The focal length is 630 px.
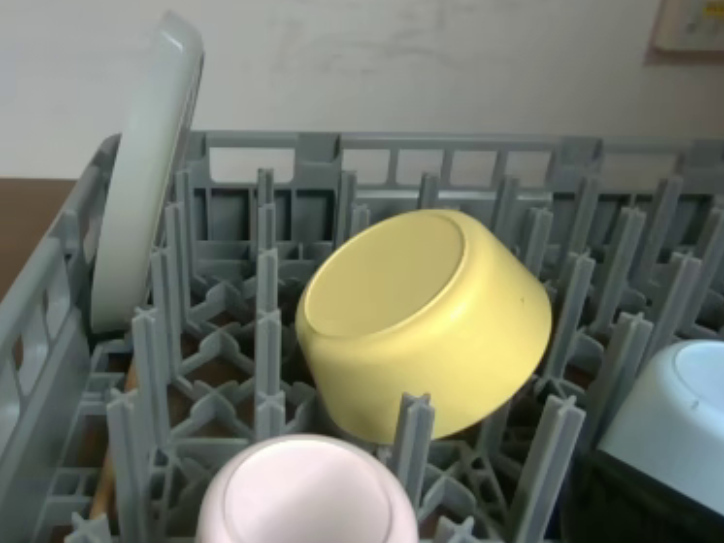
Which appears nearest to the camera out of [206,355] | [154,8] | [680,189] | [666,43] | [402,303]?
[402,303]

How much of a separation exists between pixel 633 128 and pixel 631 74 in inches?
2.25

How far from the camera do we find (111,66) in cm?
56.0

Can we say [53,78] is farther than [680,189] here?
Yes

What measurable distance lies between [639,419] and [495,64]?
0.460 m

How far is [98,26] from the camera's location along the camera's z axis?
1.772 ft

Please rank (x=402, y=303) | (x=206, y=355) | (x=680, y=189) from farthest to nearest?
(x=680, y=189) → (x=206, y=355) → (x=402, y=303)

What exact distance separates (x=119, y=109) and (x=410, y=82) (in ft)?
0.935

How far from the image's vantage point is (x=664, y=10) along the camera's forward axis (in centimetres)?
61.9

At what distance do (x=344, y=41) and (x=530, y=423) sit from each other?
0.393 meters

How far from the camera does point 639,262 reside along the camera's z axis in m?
0.451

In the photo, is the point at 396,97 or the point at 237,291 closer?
the point at 237,291

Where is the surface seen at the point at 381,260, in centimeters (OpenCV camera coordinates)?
(0.8, -0.5, 30.4)

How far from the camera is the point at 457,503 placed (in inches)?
11.48

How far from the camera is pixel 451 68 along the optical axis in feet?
2.031

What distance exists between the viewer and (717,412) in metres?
0.222

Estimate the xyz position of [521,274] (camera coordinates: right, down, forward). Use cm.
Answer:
(6.9, 0.1, 29.4)

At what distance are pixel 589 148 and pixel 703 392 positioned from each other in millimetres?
254

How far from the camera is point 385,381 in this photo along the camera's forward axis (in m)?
0.268

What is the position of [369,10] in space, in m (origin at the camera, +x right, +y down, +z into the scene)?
(0.006, -0.240, 0.578)

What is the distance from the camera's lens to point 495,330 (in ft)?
0.883

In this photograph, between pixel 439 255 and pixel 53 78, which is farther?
pixel 53 78

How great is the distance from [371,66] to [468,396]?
0.418 m
